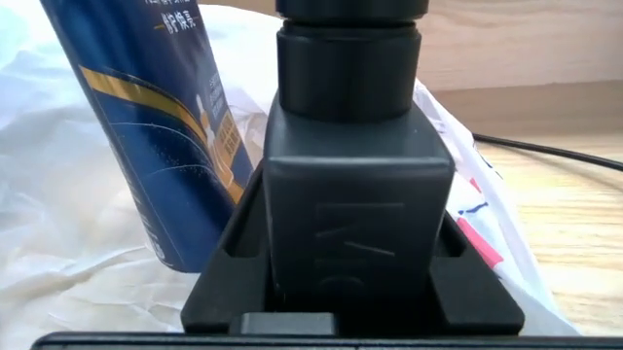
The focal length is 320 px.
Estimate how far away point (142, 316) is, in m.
0.159
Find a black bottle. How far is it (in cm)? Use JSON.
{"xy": [360, 164], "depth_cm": 5.5}
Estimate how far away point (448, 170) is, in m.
0.056
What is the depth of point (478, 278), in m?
0.073
